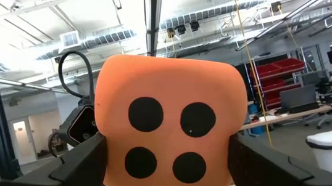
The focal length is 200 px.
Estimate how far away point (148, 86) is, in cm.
9.8
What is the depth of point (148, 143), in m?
0.099
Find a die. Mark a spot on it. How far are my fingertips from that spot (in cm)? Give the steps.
Where the fingertips would meet: at (165, 138), depth ≈ 10.9 cm
Die: at (168, 139), depth ≈ 9.9 cm
Forward = object depth - fingertip depth = 9.9 - 10.9 = -1.0 cm
Right of the fingertips ≈ 0.1 cm
Down from the fingertips ≈ -0.1 cm
Total distance = sqrt(forward^2 + right^2 + down^2) = sqrt((-1.0)^2 + 0.1^2 + (-0.1)^2) = 1.0 cm
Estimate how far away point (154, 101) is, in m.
0.099
